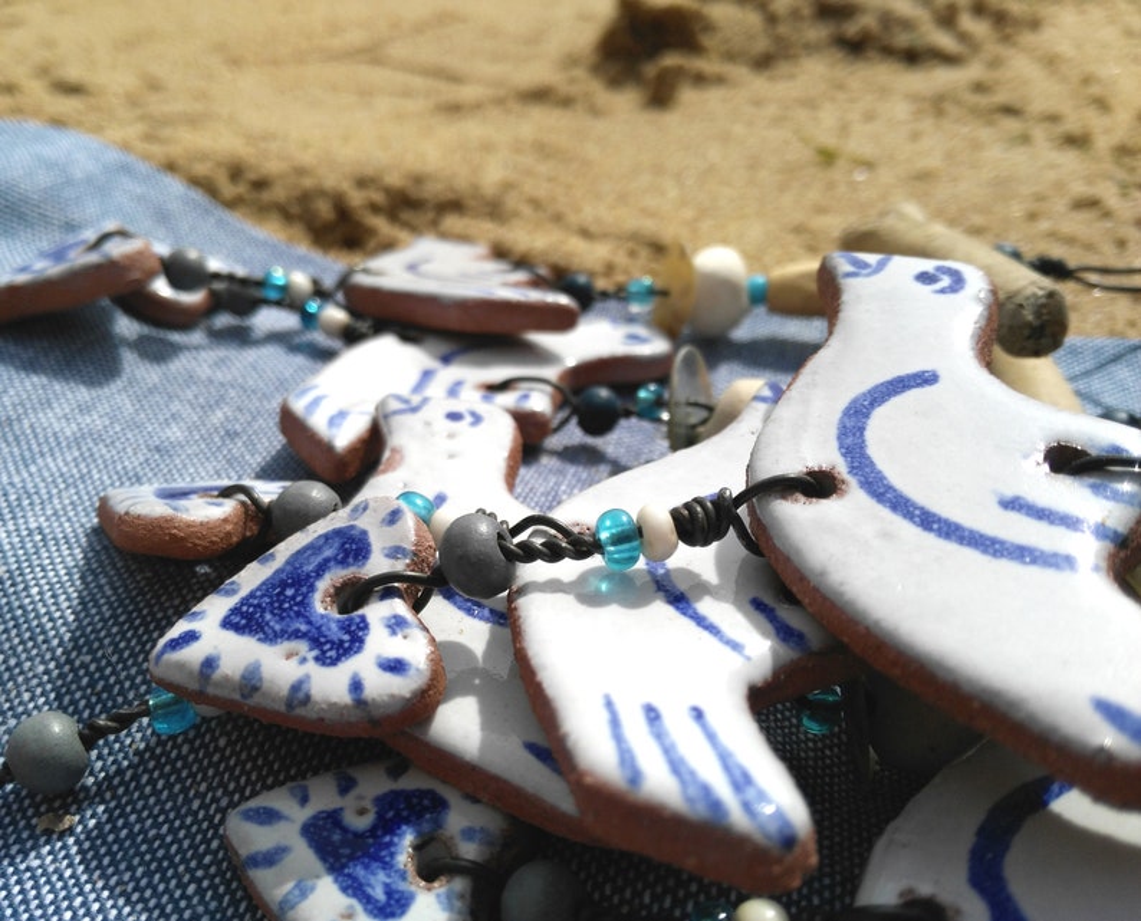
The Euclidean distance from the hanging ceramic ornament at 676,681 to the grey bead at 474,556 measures 2.7 cm.
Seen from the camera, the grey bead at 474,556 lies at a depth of 17.5 cm.
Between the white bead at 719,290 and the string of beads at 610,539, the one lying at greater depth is the white bead.
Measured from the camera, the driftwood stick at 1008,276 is 23.3 cm away.
